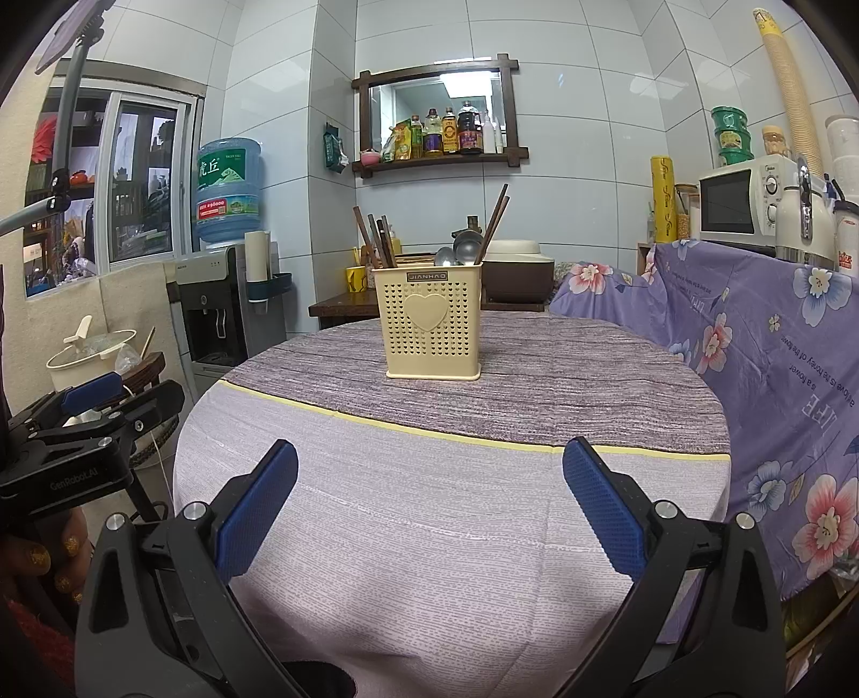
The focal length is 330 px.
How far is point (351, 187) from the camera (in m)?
1.36
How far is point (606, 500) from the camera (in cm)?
7.7
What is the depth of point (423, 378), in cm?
46.0
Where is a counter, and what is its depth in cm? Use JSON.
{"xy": [456, 510], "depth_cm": 22.1}
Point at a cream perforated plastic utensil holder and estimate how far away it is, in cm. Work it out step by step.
Location: (432, 327)
Opposite edges: (381, 322), (479, 322)
Apparent size = 479 − 381 = 98 px
Actual size ≈ 13.2 cm
Depth = focal length × actual size / apparent size = 330 × 13.2 / 98 = 44.4 cm
